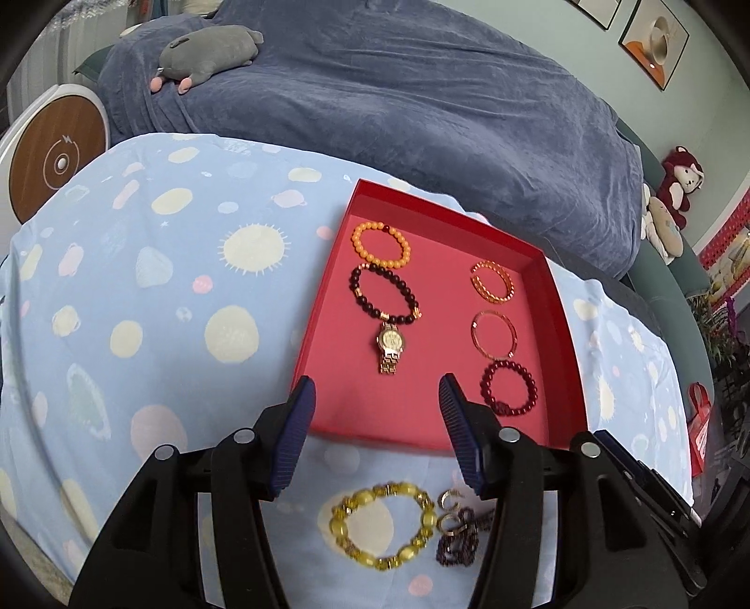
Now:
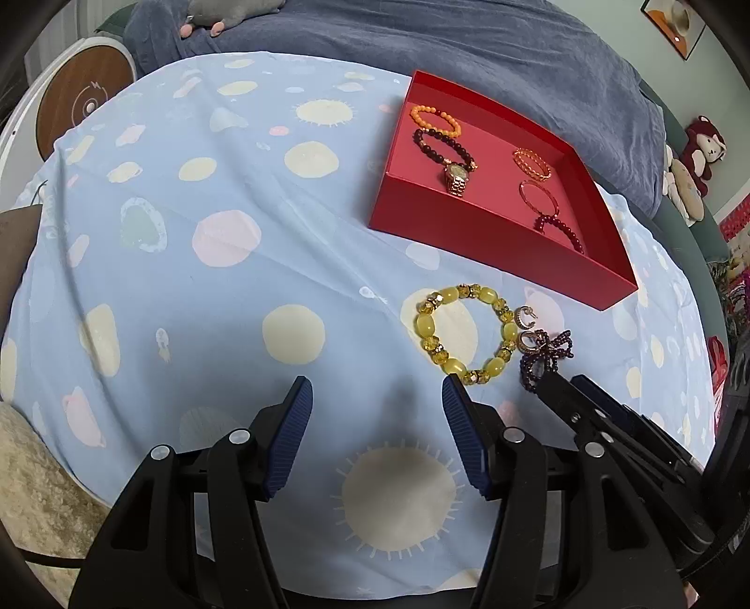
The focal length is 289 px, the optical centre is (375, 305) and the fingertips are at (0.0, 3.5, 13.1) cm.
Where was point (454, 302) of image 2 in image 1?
[370, 503]
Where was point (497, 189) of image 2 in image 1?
[445, 334]
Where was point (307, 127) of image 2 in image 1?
[232, 277]
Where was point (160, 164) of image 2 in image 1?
[94, 321]
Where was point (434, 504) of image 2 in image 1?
out of view
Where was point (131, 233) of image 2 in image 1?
[80, 409]
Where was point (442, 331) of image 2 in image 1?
[357, 530]
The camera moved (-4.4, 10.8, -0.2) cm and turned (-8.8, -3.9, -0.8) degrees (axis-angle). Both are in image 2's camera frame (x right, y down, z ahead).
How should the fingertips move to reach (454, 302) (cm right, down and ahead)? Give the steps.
Same point in image 1: (370, 503)
Lens distortion: too large to triangulate
Depth ≈ 18.3 cm
Right of the camera = (x − centre x) × depth ÷ focal length = (454 − 375) × 18.3 ÷ 289 = 5.0 cm
Down from the camera = (y − centre y) × depth ÷ focal length = (302 − 305) × 18.3 ÷ 289 = -0.2 cm
From the fingertips = (right, down, depth) − fingertips = (5.0, -0.2, 18.3) − (0.0, 3.5, 13.1) = (5.0, -3.7, 5.2) cm
If I closed now, would that point be between the fingertips? no
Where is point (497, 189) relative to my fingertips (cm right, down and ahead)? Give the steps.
Same point in image 1: (445, 334)
Lens distortion: too large to triangulate
Depth ≈ 25.4 cm
Right of the camera ≈ 12.1 cm
Down from the camera ≈ -11.5 cm
From the fingertips = (right, down, depth) − fingertips = (12.1, -11.5, 25.4) − (0.0, 3.5, 13.1) = (12.1, -15.0, 12.3) cm
If I closed now, would that point be between the fingertips? no
